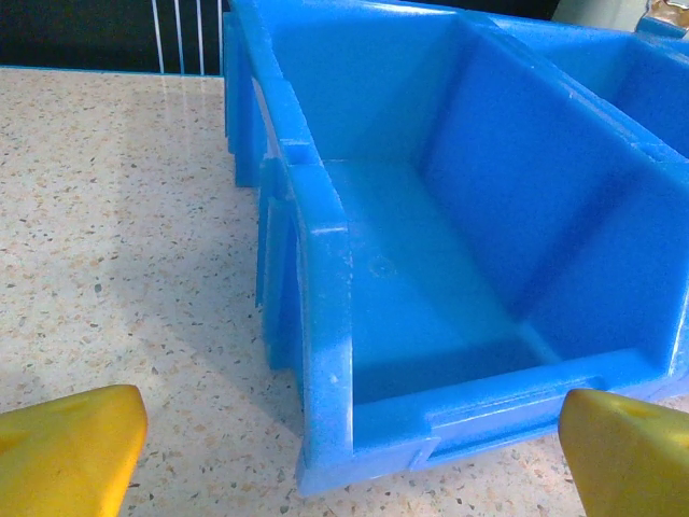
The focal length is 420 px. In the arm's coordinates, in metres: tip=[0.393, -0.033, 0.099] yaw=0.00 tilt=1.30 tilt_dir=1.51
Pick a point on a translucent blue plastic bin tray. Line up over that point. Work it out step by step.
Translucent blue plastic bin tray: at (469, 175)
Going straight down, the gripper lands at: (327, 469)
Error right in the picture ≈ 0.084 m
Error up in the picture ≈ 0.185 m
Picture right, in the arm's axes = (cos(yaw), sin(yaw)) = (cos(0.00), sin(0.00)) = (1.000, 0.000)
Picture up, in the arm's axes = (-sin(yaw), cos(yaw)) = (0.000, 1.000)
Move = error right × picture right + error up × picture up = 0.084 × (1.000, 0.000) + 0.185 × (0.000, 1.000) = (0.084, 0.185) m
New position = tip + move = (0.393, -0.033) + (0.084, 0.185) = (0.477, 0.152) m
Distance to move = √(0.084² + 0.185²) = 0.203 m
Already lined up (within 0.02 m)? 0.203 ≥ 0.02, so no
